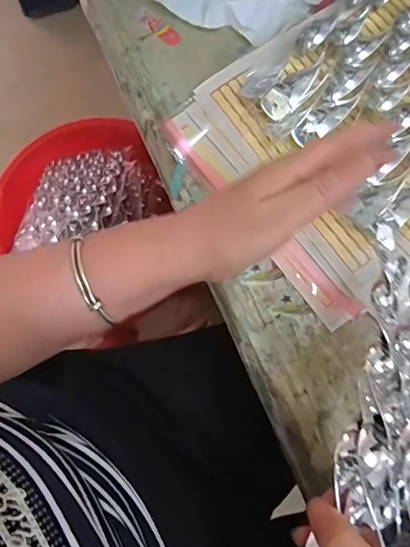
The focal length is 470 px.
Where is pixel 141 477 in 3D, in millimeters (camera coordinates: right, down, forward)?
(-47, 149, 357)

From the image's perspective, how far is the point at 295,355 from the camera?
14.43 inches

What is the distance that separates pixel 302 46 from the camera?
394 millimetres

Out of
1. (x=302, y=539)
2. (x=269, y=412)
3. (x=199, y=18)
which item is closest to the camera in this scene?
(x=302, y=539)

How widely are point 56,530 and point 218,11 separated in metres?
0.414

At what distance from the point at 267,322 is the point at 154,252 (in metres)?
0.131

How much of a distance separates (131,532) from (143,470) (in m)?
0.088

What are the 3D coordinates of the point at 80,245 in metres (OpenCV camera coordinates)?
(-0.077, -0.018, 0.289)

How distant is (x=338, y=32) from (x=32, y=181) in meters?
0.753

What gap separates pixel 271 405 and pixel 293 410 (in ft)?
0.055

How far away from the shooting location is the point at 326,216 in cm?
37.7

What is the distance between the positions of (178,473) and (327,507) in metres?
0.136

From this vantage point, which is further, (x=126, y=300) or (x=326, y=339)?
(x=326, y=339)

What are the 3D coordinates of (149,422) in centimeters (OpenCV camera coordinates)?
(-4.5, 11.8, 38.7)

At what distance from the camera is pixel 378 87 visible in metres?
0.393

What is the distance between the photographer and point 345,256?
0.374 m

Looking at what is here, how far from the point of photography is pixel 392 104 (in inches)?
15.42

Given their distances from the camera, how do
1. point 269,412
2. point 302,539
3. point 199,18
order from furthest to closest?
1. point 199,18
2. point 269,412
3. point 302,539

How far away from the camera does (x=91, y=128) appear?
96.0 centimetres

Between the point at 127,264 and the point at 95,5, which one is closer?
the point at 127,264

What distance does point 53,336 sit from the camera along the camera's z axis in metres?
0.299

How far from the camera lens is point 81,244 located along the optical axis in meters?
0.289

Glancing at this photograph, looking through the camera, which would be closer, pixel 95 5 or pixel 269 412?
pixel 269 412
